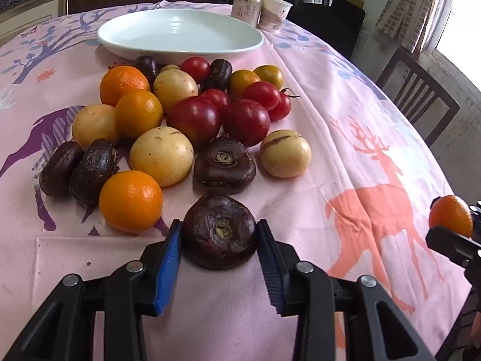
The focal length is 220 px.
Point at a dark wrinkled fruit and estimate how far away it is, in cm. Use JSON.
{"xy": [219, 227], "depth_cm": 11.2}
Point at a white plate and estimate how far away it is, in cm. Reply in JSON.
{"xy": [169, 35], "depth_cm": 31.4}
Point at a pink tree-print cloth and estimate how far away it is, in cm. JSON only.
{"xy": [353, 216], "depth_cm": 15.3}
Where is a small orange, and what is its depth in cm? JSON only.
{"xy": [130, 196], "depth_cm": 11.0}
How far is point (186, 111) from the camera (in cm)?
15.3
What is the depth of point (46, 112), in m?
0.173
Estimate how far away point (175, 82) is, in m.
0.170
